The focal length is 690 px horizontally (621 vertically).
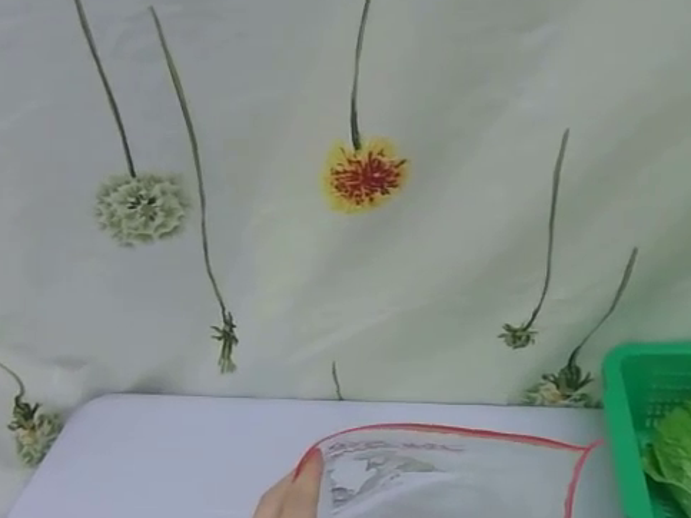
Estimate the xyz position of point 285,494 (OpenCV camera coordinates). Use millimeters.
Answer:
(-32, 137, 349)

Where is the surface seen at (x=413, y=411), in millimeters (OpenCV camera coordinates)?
(74, 185, 738)

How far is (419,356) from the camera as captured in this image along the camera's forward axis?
668 mm

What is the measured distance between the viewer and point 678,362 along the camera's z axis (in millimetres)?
620

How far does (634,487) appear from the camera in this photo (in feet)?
1.607

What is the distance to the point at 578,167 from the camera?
49.0 centimetres

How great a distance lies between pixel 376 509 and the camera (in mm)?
600

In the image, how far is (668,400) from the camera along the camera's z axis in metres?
0.609

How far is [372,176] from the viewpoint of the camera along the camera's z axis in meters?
0.531

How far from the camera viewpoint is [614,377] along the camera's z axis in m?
0.584

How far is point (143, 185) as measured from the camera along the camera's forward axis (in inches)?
22.13

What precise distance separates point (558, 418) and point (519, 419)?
0.040 metres

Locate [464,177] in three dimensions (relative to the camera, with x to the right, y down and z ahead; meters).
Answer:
(0.087, -0.065, 0.519)
